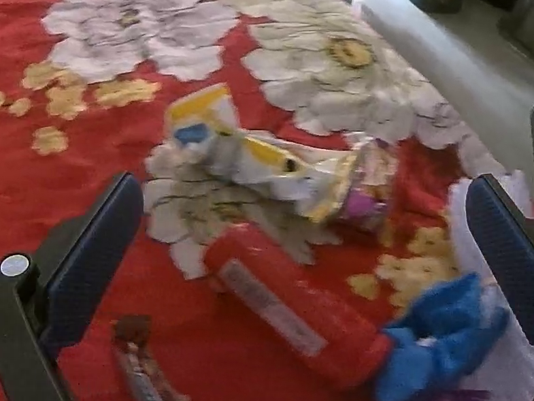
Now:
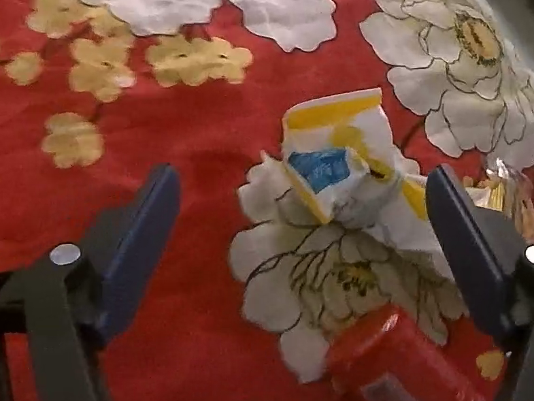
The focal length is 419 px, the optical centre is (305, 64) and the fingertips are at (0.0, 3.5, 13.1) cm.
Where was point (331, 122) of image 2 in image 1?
[195, 108]
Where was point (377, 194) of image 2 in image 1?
[229, 149]
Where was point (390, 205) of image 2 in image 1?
[241, 157]
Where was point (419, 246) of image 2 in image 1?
[259, 179]
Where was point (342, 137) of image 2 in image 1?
[202, 116]
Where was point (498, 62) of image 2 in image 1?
[370, 67]
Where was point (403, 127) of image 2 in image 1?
[273, 119]
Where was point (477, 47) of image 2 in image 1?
[348, 58]
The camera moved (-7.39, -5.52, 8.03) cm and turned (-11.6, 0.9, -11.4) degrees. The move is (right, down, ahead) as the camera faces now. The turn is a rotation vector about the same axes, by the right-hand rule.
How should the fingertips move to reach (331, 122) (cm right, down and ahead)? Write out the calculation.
Match in image 1: (195, 108)
Lens distortion: small
Corrected for the turn = (195, 108) rotated by (11.6, -0.9, 11.4) degrees = (189, 0)
Shift in x = 189 - 331 = -142 px
Pixels from centre = 189 - 305 = -116 px
Depth = (focal length × move right - pixels from centre × move ahead) / shift = (419 × (-7.39) - (-116) × 8.03) / (-142) = (-3096.41 - (-931.48)) / (-142) = -2164.93 / (-142) = 15.2 cm
Right of the camera = (x - centre x) × depth / focal length = (331 - 305) × 15.2 / 419 = 0.9 cm
Down from the camera = (y - centre y) × depth / focal length = (122 - 64) × 15.2 / 419 = 2.1 cm
Offset = (right, down, depth) - fingertips = (0.9, 2.1, 15.2) - (0.0, 3.5, 13.1) = (0.9, -1.4, 2.1) cm
Would closing now pinch that exact spot? no
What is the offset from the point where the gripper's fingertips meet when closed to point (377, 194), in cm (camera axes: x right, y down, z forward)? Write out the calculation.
Match in image 1: (229, 149)
Lens distortion: small
Corrected for the turn = (229, 149) rotated by (11.6, -0.9, 11.4) degrees = (217, 47)
Shift in x = 217 - 377 = -160 px
Pixels from centre = 217 - 305 = -88 px
Depth = (focal length × move right - pixels from centre × move ahead) / shift = (419 × (-7.39) - (-88) × 8.03) / (-160) = (-3096.41 - (-706.64)) / (-160) = -2389.77 / (-160) = 14.9 cm
Right of the camera ≈ 2.7 cm
Down from the camera ≈ 4.8 cm
Offset = (right, down, depth) - fingertips = (2.7, 4.8, 14.9) - (0.0, 3.5, 13.1) = (2.7, 1.3, 1.8) cm
Would closing now pinch that exact spot? maybe
